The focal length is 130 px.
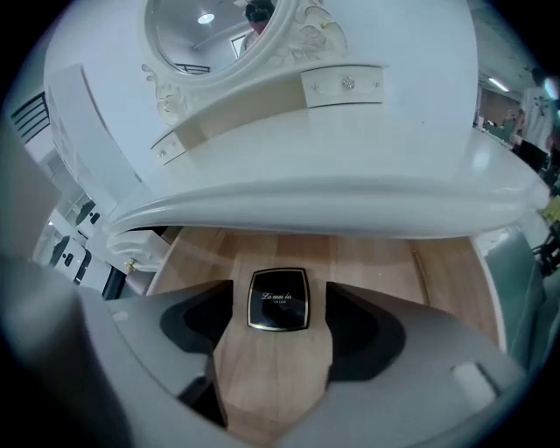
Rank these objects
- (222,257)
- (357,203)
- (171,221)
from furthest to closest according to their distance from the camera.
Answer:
(222,257)
(171,221)
(357,203)

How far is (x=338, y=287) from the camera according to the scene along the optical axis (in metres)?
0.070

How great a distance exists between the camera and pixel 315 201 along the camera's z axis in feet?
0.235

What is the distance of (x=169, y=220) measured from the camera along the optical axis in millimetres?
120

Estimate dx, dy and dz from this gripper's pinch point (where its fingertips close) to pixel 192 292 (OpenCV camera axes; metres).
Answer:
(-0.038, -0.016, -0.050)

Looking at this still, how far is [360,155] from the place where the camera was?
9.1 centimetres

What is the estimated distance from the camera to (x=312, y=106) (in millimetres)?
243

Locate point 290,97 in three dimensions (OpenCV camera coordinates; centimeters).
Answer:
(2.5, -31.1, 26.2)

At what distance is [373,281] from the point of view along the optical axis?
0.142 m

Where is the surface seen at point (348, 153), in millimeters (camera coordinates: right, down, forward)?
(57, -56, 96)

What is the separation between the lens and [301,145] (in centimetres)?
12.4

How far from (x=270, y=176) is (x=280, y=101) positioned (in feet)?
1.072

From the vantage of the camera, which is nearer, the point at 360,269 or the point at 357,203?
the point at 357,203

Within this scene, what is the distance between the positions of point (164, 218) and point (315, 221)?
0.157 meters

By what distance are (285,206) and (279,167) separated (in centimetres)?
4.7

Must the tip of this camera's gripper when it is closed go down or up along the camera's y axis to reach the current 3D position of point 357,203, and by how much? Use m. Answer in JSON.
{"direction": "up", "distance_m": 0.062}

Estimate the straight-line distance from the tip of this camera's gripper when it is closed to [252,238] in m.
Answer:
0.142

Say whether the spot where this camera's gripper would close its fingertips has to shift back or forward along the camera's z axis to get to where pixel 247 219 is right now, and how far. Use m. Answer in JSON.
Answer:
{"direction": "back", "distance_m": 0.020}

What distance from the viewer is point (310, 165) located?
9.6 cm

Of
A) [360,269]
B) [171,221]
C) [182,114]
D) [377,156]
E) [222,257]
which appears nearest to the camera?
[377,156]

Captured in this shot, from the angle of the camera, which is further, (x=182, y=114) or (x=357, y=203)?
(x=182, y=114)

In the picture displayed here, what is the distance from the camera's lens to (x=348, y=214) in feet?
0.210

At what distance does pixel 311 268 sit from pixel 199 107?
463 mm

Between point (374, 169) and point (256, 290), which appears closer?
point (374, 169)

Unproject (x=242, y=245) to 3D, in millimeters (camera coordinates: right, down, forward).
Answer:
(-68, 45, 235)

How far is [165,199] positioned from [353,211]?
0.192m
